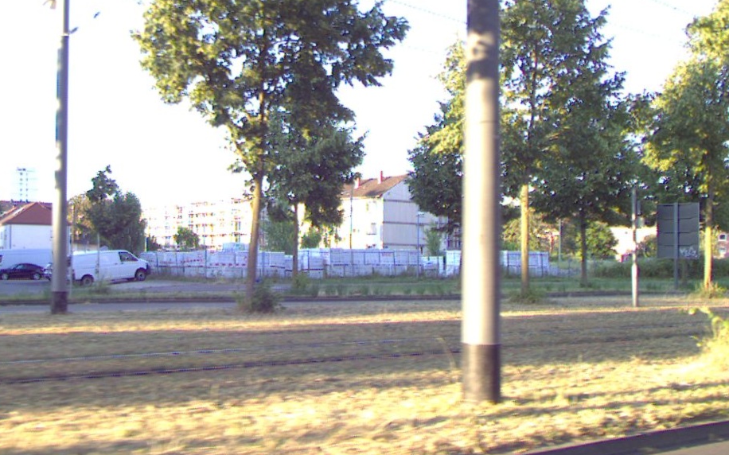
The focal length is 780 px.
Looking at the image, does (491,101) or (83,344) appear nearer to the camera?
(491,101)

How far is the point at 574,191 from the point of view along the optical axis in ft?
148

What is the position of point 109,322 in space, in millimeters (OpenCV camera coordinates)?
(-4871, 1754, 14402)

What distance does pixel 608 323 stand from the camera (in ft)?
56.6

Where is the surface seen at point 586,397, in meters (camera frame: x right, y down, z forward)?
(1.95, 1.48, 7.53)

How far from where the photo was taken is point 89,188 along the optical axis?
27718 millimetres

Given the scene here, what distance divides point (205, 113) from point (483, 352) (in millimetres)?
13296

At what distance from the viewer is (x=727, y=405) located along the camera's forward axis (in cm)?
759

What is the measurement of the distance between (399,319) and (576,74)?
39.8 ft

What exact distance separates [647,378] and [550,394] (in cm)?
201

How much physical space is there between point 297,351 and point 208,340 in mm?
1686

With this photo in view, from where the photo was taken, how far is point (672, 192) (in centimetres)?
5259

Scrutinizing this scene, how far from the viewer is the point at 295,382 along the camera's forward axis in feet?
27.7

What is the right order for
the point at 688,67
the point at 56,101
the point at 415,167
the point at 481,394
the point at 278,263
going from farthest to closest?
the point at 278,263 > the point at 415,167 > the point at 688,67 > the point at 56,101 > the point at 481,394

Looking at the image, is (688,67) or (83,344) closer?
(83,344)

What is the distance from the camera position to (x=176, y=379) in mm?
8084

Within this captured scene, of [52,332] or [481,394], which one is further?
[52,332]

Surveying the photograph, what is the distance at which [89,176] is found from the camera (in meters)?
28.8

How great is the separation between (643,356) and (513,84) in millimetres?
16024

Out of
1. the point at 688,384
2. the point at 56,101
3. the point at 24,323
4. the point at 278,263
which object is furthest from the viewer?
the point at 278,263

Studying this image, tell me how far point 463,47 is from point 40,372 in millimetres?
5395

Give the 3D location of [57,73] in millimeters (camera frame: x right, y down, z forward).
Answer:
(-6368, -3100, 15532)

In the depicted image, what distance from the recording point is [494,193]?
23.3 ft
